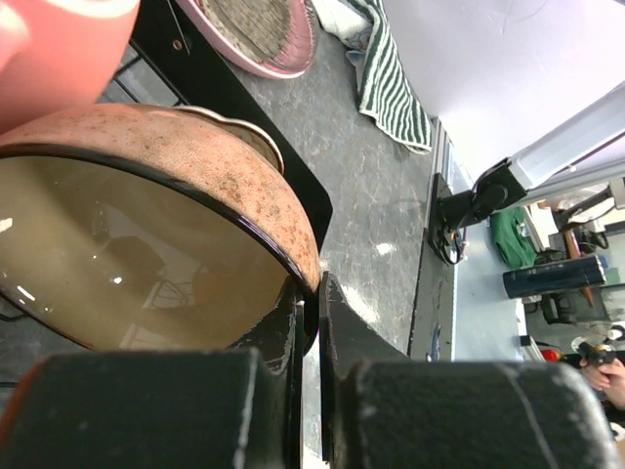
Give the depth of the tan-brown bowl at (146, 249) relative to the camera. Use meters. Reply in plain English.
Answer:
Looking through the camera, the tan-brown bowl at (146, 249) is about 0.173 m away.
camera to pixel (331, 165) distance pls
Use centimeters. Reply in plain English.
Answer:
The depth of pixel (331, 165) is 45.6 cm.
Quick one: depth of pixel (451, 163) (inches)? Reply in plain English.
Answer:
The range from the camera to pixel (451, 163) is 34.4 in.
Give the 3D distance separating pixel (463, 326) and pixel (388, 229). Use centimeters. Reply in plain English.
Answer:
The actual distance between pixel (463, 326) and pixel (388, 229) is close to 26.0 cm.
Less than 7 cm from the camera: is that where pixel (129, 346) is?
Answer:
no
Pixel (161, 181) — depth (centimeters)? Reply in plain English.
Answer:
Pixel (161, 181) is at a depth of 8.9 cm.
